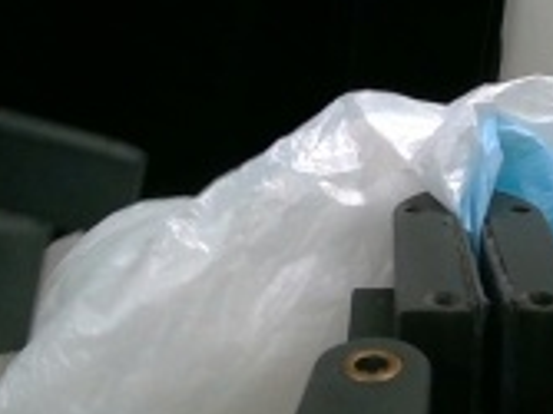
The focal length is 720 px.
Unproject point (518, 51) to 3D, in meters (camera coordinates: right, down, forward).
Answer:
(0.668, -0.431, 1.908)

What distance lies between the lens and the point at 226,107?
5.229ft

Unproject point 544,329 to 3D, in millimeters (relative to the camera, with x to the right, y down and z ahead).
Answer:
(28, 13, 73)

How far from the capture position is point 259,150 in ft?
5.583

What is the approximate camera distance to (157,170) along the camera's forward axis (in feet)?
5.052

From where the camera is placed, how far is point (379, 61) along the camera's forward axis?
5.565 ft

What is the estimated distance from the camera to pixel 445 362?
7.6cm

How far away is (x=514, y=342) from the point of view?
0.074 meters

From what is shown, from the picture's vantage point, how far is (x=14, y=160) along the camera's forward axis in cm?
18.3

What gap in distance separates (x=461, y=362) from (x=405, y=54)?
5.378 feet

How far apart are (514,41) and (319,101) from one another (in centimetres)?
62.0

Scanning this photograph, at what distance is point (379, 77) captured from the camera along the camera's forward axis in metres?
1.710
